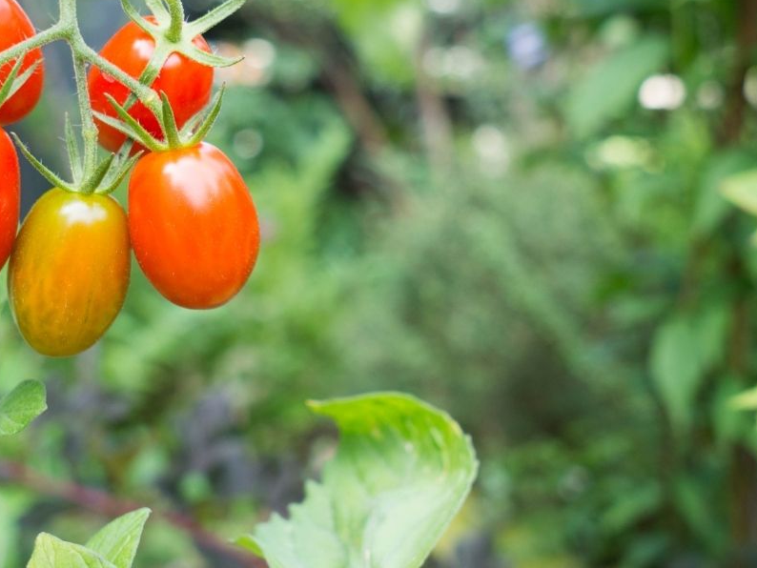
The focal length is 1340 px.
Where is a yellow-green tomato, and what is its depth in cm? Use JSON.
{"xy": [69, 271], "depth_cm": 29.9}
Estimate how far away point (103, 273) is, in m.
0.309
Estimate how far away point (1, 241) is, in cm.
30.9
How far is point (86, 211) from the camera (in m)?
0.303
